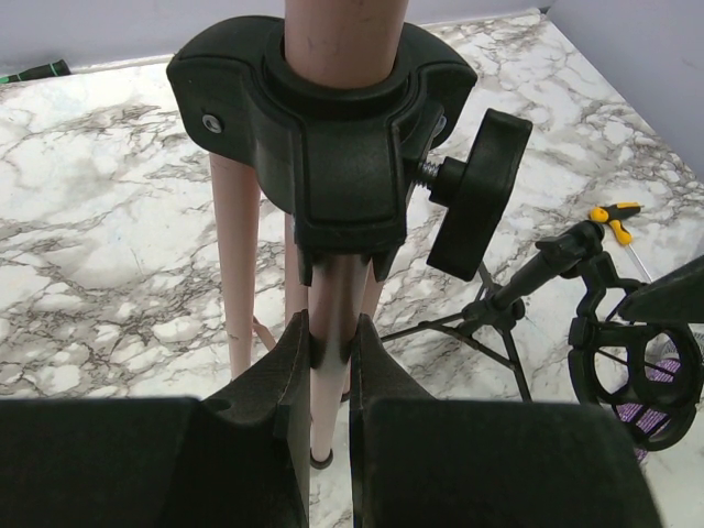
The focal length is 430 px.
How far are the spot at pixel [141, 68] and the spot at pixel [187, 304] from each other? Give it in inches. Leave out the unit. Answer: 12.4
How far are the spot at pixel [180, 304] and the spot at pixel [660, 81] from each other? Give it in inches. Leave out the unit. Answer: 29.4
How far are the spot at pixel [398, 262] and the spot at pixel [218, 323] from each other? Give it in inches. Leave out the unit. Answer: 7.5
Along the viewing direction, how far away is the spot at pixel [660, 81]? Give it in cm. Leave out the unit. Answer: 65.1
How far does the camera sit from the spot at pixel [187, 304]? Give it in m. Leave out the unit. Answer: 0.387
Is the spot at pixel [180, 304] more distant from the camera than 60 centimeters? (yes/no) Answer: No.
